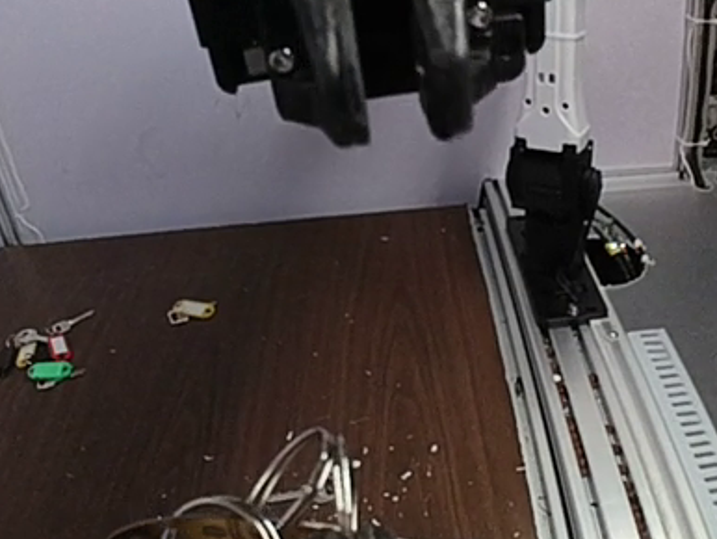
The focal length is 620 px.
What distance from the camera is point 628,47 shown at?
2.317 feet

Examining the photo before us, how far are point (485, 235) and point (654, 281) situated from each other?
0.674ft

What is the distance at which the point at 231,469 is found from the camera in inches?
18.39

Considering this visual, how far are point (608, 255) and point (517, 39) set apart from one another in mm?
536

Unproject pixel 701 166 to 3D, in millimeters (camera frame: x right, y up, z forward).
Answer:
(468, 134, 756)

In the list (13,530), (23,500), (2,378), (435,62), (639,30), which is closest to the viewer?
(435,62)

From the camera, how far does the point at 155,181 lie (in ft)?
2.774

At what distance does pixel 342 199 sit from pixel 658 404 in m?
0.502

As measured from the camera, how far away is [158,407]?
0.533 meters

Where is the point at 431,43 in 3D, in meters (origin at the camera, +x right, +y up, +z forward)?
(0.012, 0.035, 0.093)

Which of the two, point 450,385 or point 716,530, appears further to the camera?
point 450,385

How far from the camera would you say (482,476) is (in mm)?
437

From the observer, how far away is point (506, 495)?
16.52 inches

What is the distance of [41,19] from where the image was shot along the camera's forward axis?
714 mm

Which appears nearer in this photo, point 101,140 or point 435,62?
point 435,62

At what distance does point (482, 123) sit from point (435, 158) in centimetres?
7.8

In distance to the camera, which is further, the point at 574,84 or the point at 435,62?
the point at 574,84

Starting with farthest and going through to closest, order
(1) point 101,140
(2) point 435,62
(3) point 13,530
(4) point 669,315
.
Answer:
(1) point 101,140
(4) point 669,315
(3) point 13,530
(2) point 435,62

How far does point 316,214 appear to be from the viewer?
828mm

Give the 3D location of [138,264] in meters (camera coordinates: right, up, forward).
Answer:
(-0.275, 0.004, 0.750)

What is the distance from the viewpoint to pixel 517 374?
0.520m

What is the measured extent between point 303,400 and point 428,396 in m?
0.105

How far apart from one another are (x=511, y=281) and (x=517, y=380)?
14.1 cm
